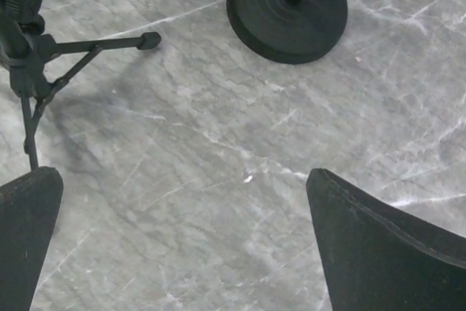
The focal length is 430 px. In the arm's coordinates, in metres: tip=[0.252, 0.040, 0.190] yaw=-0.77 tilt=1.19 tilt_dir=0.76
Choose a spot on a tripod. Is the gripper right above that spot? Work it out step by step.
Tripod: pixel (5, 2)
Where the gripper would land: (161, 228)
Gap right in the picture ≈ -0.080 m
Gap up in the picture ≈ 0.087 m
Picture right, in the arm's axes = (cos(yaw), sin(yaw)) = (cos(-0.77), sin(-0.77)) = (0.718, -0.696)
Picture up, in the arm's axes = (-sin(yaw), cos(yaw)) = (0.696, 0.718)
Move = gap right · picture right + gap up · picture up = -0.080 · (0.718, -0.696) + 0.087 · (0.696, 0.718) = (0.003, 0.118) m
New position = tip + move = (0.252, 0.040) + (0.003, 0.118) = (0.255, 0.158) m
Distance to move = √(0.003² + 0.118²) = 0.118 m
Lined up (within 0.02 m)? 0.118 ≥ 0.02, so no
